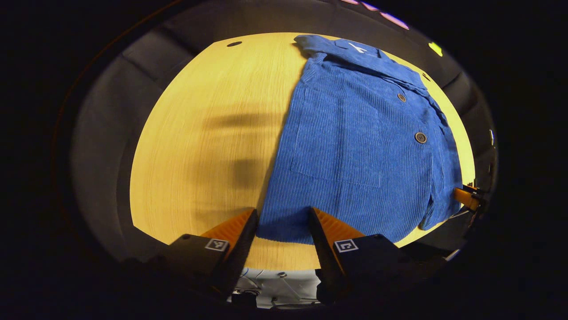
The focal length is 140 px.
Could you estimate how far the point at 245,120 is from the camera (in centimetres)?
18.4

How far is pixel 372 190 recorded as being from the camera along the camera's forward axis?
14.9 centimetres

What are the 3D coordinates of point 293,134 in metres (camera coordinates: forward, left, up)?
(0.173, -0.013, 0.042)

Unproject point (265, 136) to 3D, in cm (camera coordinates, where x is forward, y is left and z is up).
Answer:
(17.6, 2.4, 3.9)

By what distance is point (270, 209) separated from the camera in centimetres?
15.1

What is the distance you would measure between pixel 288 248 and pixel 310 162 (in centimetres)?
12.3

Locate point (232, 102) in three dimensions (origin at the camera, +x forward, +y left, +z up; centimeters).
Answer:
(19.5, 8.0, 11.0)

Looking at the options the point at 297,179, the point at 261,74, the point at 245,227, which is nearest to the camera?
the point at 245,227

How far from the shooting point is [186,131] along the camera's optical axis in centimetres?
18.9

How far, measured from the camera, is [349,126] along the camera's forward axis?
0.555 feet

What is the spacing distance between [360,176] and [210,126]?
22.3 cm

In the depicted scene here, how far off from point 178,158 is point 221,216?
0.12 m

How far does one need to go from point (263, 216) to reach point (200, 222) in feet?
0.31

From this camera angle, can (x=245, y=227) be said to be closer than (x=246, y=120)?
Yes

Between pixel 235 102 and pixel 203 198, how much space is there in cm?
16.8

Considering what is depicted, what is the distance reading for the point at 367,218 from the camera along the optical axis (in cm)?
14.1

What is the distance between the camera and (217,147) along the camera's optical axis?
0.581 feet

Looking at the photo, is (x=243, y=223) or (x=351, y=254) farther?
(x=243, y=223)

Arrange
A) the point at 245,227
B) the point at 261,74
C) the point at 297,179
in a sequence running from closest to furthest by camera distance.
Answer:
the point at 245,227 → the point at 297,179 → the point at 261,74

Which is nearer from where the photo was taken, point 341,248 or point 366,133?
point 341,248

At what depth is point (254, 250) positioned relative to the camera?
0.482 ft

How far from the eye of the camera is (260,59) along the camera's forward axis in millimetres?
227

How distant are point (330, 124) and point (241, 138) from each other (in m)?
0.12
